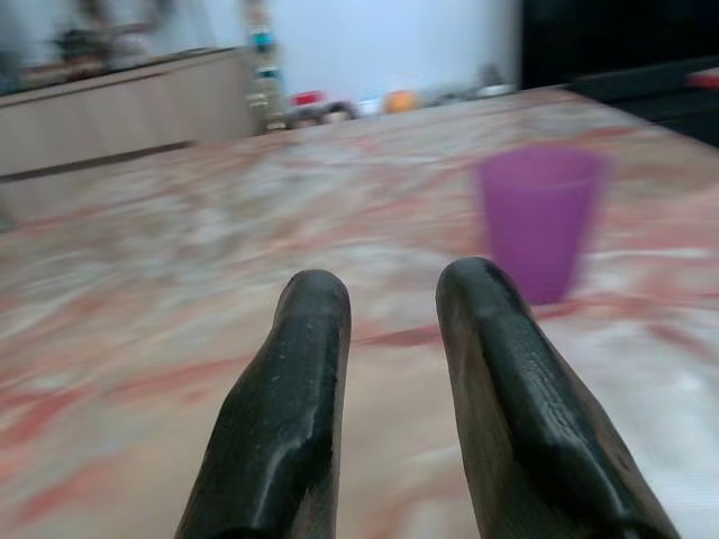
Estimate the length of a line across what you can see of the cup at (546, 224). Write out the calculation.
True size ≈ 5.6 cm
Opposite edges: (484, 216), (590, 231)
Apparent size = √((590 - 484)² + (231 - 216)²) = 107 px
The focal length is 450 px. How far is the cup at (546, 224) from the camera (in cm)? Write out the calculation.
Distance = focal length · true size / apparent size = 450 · 5.6 / 107 = 23.6 cm
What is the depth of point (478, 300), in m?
0.08
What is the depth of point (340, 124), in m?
0.85
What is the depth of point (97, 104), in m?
0.98
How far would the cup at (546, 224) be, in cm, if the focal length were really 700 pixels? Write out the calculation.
Distance = focal length · true size / apparent size = 700 · 5.6 / 107 = 36.6 cm
